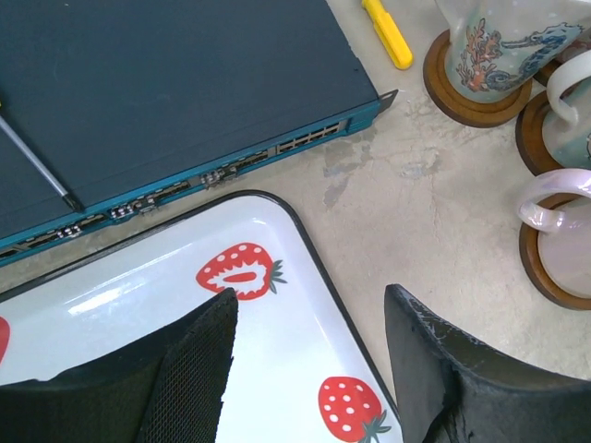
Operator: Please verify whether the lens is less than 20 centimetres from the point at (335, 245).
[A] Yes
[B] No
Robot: [B] No
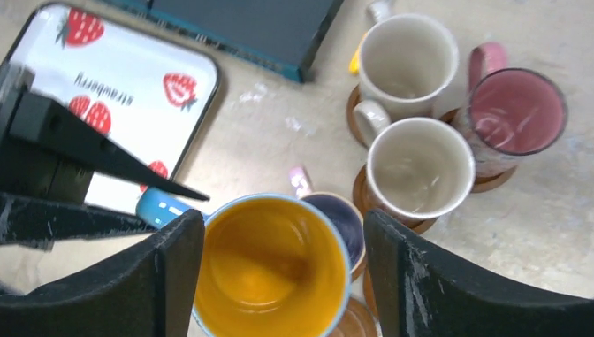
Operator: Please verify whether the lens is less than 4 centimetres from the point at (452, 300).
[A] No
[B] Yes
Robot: [A] No
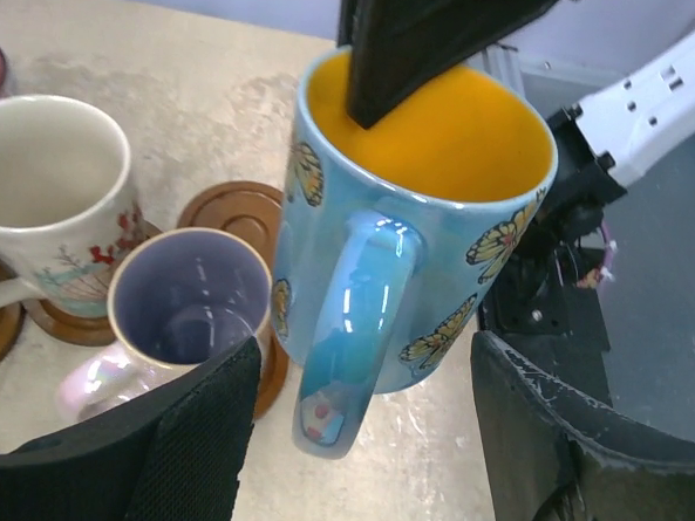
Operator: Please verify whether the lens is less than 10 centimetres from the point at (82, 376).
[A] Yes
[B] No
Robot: [B] No
